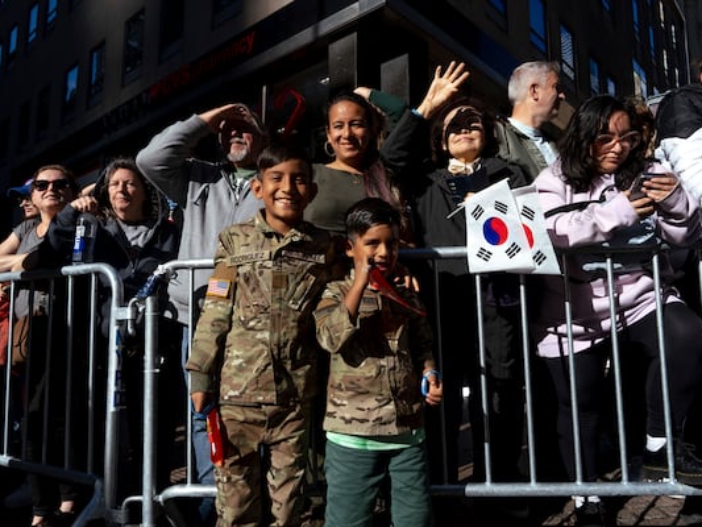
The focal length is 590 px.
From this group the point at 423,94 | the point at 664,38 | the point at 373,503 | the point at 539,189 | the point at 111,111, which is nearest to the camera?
the point at 373,503

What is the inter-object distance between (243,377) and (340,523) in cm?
69

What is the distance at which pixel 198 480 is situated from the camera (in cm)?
303

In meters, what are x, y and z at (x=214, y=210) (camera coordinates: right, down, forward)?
(-0.73, -0.28, 3.18)

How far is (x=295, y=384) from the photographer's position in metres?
2.45

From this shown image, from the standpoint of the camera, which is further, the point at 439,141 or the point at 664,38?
the point at 664,38

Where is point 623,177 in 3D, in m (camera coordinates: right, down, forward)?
(1.32, -0.42, 2.84)

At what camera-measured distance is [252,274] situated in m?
2.50

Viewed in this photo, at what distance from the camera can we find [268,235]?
2541mm

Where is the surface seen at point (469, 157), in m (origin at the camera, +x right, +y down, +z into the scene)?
(0.65, -0.58, 3.21)

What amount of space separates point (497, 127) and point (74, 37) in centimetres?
1895

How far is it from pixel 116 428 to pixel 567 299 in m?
2.30

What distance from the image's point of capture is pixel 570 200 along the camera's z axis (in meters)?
2.86

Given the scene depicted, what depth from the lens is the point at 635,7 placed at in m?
22.5

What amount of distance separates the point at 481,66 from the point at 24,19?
1956 centimetres

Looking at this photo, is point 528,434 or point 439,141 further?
point 439,141

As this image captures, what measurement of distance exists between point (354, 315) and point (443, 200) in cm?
111

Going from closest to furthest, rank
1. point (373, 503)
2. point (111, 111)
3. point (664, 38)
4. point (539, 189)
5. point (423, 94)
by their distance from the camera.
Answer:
point (373, 503) → point (539, 189) → point (423, 94) → point (111, 111) → point (664, 38)

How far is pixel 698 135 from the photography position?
2.96 m

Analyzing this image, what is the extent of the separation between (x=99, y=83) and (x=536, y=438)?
1719cm

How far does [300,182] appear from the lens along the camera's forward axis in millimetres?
2560

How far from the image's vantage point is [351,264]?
2.65 m

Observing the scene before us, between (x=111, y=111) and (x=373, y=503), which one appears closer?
(x=373, y=503)
